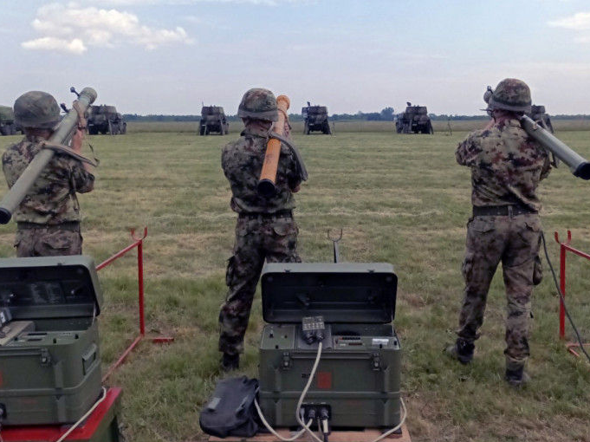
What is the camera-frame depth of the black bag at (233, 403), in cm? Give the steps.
Edges: (228, 377), (228, 437)
Physical size across the view ≈ 26.7 cm
Size in pixels = 437 − 377 = 60 px
Focal length ≈ 670 px
Depth = focal length × physical size / size in pixels = 670 × 26.7 / 60 = 298.1 cm
